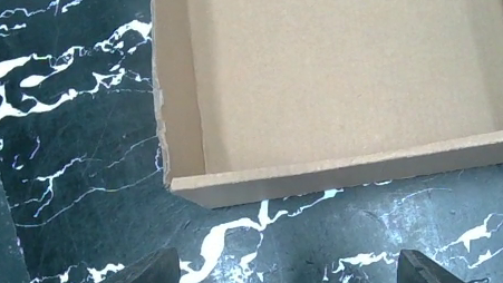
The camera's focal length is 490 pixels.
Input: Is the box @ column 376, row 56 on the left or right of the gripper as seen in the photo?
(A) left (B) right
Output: (B) right
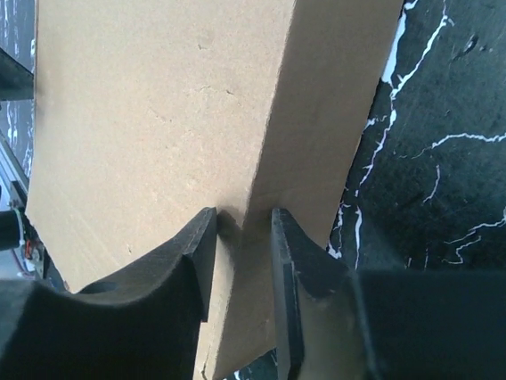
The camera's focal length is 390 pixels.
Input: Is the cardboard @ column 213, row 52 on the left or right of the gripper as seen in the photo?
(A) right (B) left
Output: (B) left
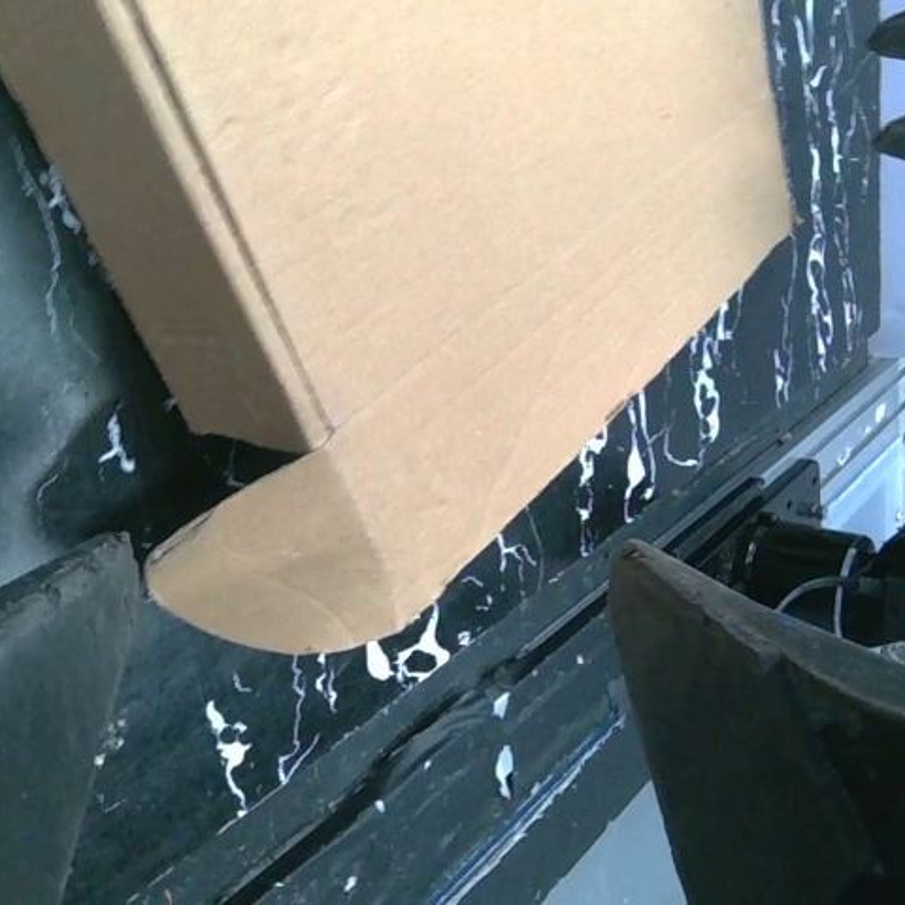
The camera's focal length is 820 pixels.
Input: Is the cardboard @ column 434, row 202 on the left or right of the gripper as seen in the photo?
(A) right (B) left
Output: (A) right
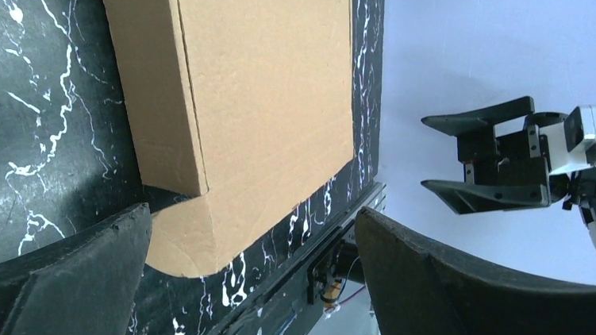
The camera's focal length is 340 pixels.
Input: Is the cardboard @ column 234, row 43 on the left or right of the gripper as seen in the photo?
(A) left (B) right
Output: (A) left
